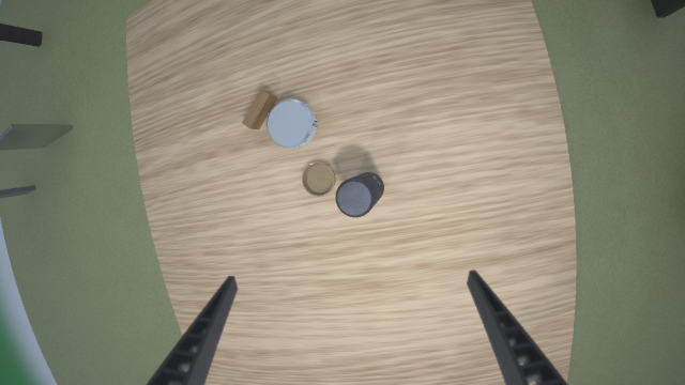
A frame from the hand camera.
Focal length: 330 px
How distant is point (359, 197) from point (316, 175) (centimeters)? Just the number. 16.6
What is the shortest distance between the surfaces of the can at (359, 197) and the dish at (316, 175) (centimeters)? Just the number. 3.1
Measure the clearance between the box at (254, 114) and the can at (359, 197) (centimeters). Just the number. 20.2
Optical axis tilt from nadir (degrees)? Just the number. 15
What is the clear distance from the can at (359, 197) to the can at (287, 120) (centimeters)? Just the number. 10.3
